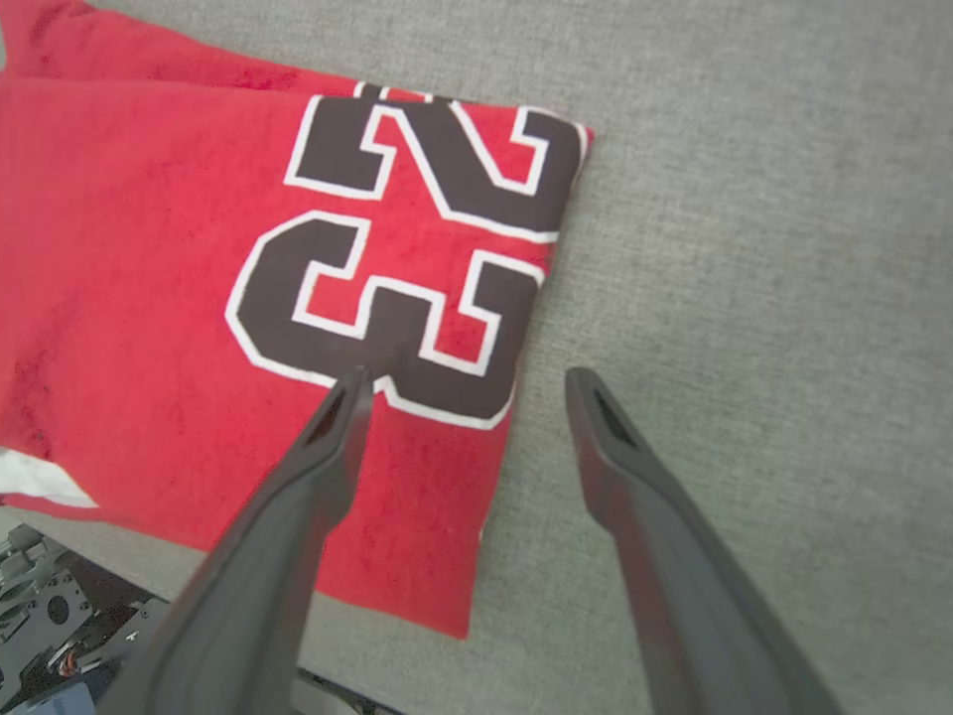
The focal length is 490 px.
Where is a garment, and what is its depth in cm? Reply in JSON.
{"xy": [126, 297], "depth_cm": 14.3}
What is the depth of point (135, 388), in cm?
14.4
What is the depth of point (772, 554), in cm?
12.9
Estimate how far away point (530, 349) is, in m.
0.143
